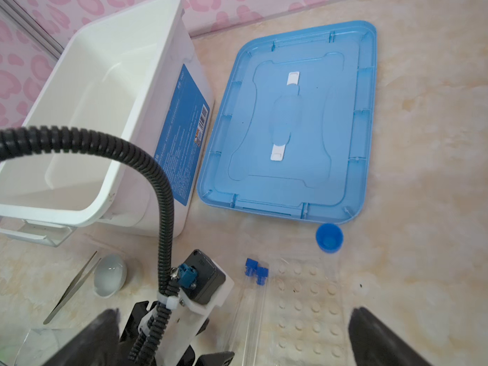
1. If a camera held a short fixed distance away must tile images to capture a whole object, which of the small round dish at pixel (112, 269) or the blue lid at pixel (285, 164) would need more tiles?
the blue lid
2. If you wanted to hide one of these under the other, which would go underneath, the small round dish at pixel (112, 269) or the blue lid?
the small round dish
